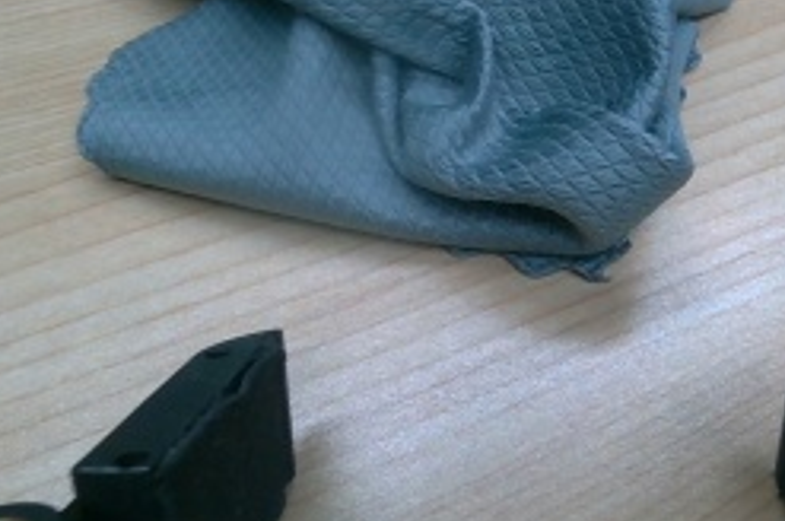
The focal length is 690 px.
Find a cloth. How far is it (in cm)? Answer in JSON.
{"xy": [433, 100], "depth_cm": 12.6}
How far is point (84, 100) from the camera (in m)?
0.14
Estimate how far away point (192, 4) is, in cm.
15.8
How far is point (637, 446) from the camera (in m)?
0.11
